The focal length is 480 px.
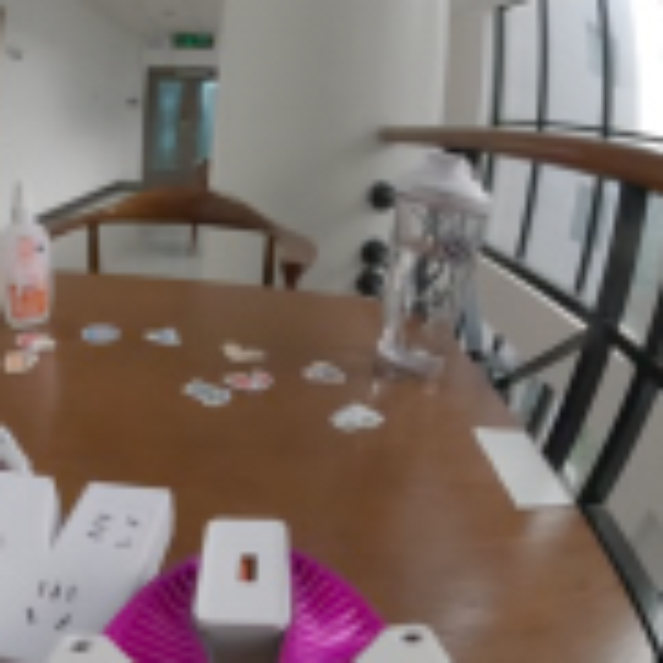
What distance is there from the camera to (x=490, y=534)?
0.888ft

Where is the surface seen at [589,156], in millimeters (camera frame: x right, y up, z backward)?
(338, 221, -509)

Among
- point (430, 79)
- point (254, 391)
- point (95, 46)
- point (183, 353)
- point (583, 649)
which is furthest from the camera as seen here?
point (95, 46)

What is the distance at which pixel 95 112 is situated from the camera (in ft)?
17.183

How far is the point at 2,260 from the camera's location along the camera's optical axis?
37.4cm

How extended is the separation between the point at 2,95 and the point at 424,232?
13.350 feet

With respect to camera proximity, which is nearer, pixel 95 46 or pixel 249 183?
pixel 249 183

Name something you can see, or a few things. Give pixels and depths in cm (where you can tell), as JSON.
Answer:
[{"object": "round wooden table", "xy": [386, 550], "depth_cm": 24.7}, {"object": "flat white box", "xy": [523, 468], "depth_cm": 34.5}, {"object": "pink bottle", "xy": [24, 276], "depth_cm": 38.7}, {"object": "small white charger", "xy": [243, 589], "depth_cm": 10.8}, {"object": "clear glass jar", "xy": [424, 293]}]

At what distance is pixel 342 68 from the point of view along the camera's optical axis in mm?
1312

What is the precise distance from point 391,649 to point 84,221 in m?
1.158

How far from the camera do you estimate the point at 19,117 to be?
3270mm

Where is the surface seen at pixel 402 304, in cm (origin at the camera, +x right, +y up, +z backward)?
(6.5, 2.5, -42.8)

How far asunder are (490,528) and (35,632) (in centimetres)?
25.9

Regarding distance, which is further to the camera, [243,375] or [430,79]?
[430,79]

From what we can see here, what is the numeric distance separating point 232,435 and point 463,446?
0.178 metres

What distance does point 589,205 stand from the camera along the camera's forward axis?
168.95 inches

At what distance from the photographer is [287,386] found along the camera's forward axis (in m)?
0.399

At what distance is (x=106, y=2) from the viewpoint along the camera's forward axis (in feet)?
14.163
